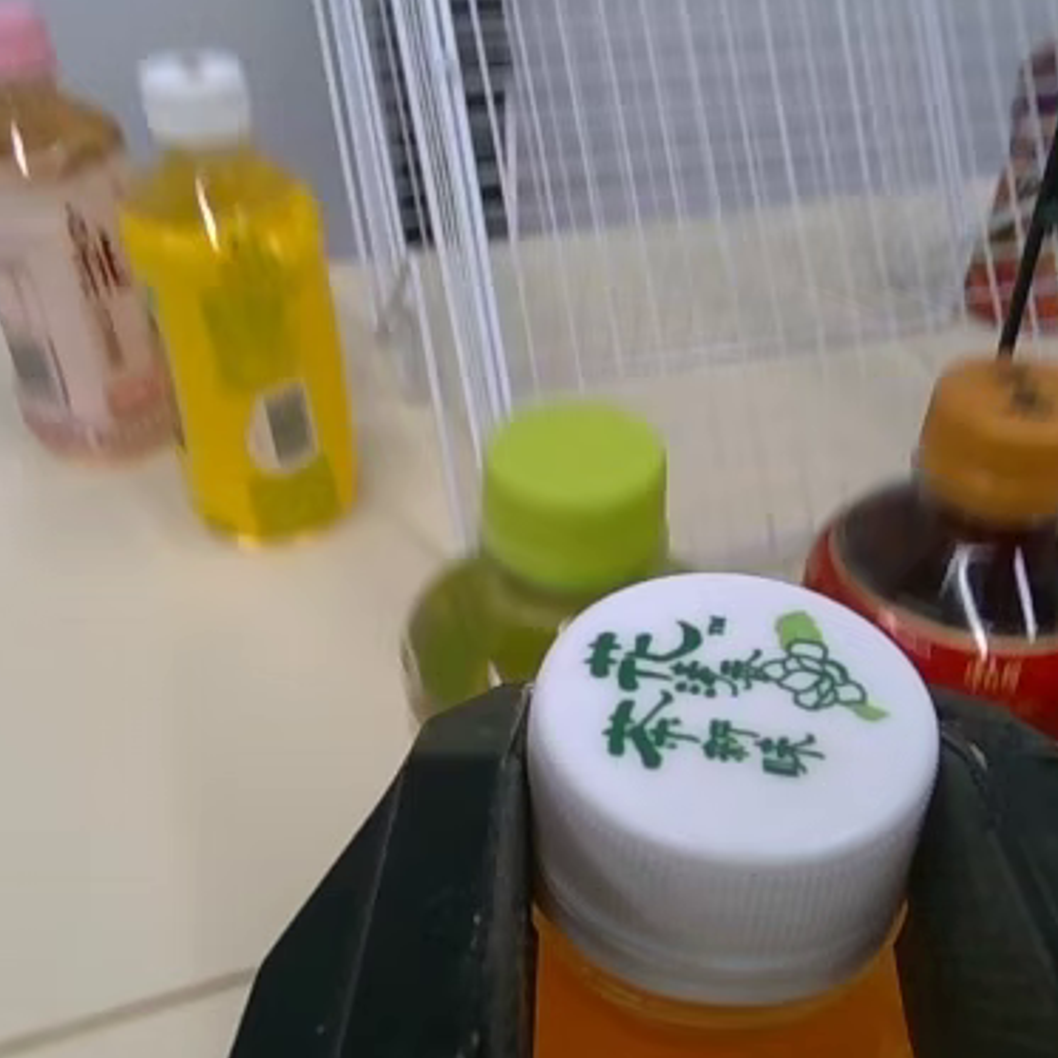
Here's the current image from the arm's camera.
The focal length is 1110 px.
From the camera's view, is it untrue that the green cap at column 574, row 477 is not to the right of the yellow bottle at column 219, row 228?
yes
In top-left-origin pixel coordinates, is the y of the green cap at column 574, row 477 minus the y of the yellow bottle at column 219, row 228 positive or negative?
positive
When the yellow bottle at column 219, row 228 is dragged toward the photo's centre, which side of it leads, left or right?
right
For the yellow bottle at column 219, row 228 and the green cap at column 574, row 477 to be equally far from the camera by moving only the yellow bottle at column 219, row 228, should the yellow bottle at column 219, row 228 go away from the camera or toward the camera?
toward the camera
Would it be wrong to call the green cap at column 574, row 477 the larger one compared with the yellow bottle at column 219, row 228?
yes
